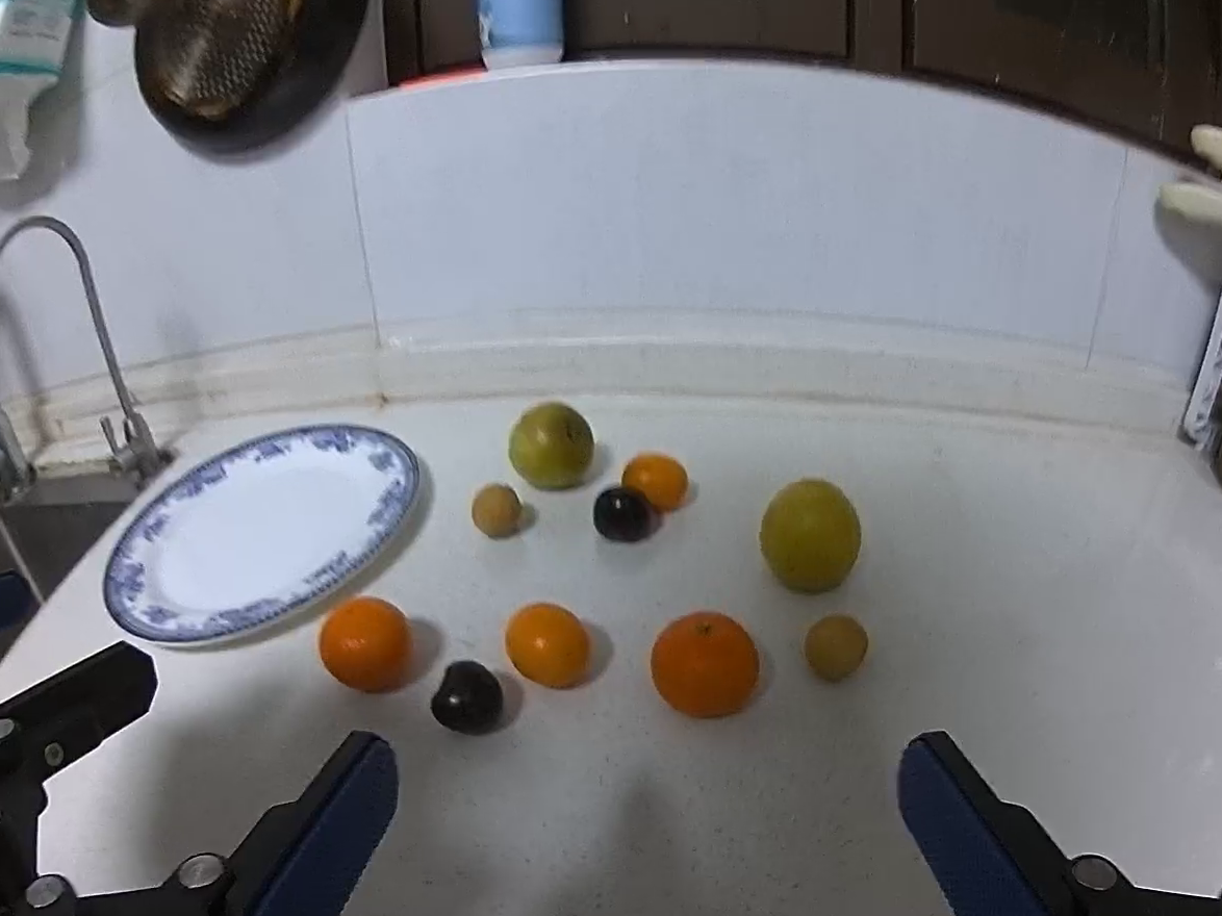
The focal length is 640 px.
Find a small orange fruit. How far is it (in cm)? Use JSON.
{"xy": [704, 661], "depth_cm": 22.9}
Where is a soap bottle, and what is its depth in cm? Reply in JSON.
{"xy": [502, 18], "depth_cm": 31.8}
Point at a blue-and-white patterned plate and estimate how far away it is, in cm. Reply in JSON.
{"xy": [282, 515], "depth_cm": 35.3}
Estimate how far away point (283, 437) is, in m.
0.415
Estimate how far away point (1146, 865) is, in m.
0.167
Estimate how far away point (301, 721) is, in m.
0.237
